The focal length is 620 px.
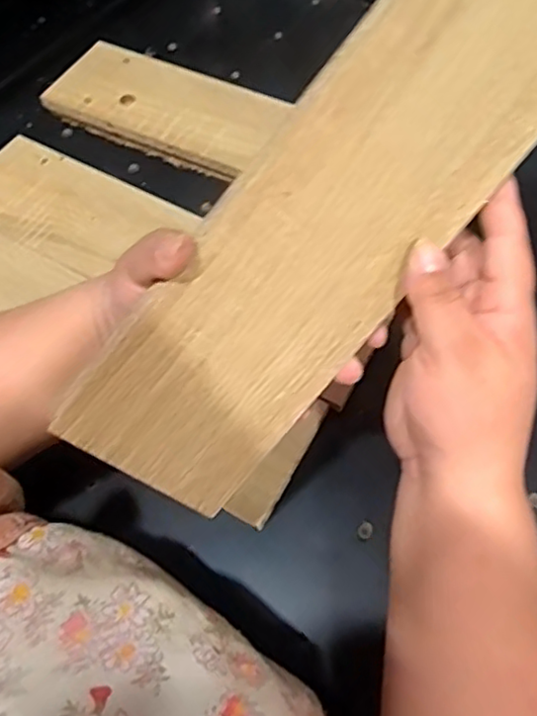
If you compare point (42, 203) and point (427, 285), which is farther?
point (42, 203)

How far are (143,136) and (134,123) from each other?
0.066ft

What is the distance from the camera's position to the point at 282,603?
39.1 cm

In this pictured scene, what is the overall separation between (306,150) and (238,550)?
26.0cm

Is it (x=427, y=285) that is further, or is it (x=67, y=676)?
(x=427, y=285)

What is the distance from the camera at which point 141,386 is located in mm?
286

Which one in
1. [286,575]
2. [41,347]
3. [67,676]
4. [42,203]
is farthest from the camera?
[42,203]

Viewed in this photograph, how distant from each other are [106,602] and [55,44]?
0.581 metres

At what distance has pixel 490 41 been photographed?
241 mm

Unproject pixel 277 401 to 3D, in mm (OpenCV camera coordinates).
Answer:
(5, 19, 301)

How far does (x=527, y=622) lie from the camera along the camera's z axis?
25.8 cm

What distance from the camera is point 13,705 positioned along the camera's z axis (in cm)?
21.7

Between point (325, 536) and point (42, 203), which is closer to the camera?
point (325, 536)

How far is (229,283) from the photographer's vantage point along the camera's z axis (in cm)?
27.1

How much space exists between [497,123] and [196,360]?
0.561ft

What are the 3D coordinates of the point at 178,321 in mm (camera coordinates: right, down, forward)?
(-39, -17, 276)

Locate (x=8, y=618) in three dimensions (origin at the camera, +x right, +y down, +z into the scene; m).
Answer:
(-0.090, 0.090, 0.239)

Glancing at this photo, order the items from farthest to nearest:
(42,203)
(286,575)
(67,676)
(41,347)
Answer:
1. (42,203)
2. (286,575)
3. (41,347)
4. (67,676)

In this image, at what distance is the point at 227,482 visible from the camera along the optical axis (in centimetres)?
31.4

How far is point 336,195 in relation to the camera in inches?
10.29

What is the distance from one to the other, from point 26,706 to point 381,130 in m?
0.241

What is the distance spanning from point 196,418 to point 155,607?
7.8 centimetres

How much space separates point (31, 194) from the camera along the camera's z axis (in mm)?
525
